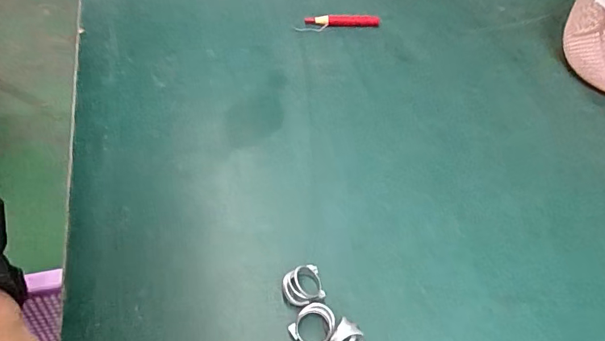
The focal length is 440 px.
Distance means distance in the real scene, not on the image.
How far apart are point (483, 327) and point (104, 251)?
9.42 inches

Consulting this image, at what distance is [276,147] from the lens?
0.34 metres

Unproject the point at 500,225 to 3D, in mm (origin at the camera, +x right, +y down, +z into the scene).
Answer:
(143, 39, 315)

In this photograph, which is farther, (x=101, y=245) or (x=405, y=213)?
(x=405, y=213)

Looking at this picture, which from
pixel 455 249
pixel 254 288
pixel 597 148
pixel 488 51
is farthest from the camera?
pixel 488 51

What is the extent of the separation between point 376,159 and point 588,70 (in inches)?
9.01

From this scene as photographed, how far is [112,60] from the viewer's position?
0.38 metres

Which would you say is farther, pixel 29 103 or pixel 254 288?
pixel 29 103

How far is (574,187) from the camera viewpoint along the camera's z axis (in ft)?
1.11

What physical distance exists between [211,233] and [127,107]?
0.13 metres

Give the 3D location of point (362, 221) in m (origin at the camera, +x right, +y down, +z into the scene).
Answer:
(0.042, 0.036, 0.308)

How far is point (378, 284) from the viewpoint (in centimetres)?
27.9

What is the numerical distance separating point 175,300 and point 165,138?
13.0 centimetres

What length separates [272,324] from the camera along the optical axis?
0.26 metres

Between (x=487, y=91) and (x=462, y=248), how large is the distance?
0.17m

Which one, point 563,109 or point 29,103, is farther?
point 29,103

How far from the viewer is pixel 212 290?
0.882ft

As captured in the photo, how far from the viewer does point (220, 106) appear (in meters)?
0.36

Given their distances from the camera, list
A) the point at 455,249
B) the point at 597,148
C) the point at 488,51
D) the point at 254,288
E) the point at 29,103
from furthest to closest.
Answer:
the point at 29,103
the point at 488,51
the point at 597,148
the point at 455,249
the point at 254,288

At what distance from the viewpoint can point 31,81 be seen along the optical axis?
1216mm

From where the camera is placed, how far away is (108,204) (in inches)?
11.85

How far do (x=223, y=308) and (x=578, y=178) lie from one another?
28.8 cm

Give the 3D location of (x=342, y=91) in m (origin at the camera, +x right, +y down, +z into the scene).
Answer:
(0.035, -0.069, 0.384)
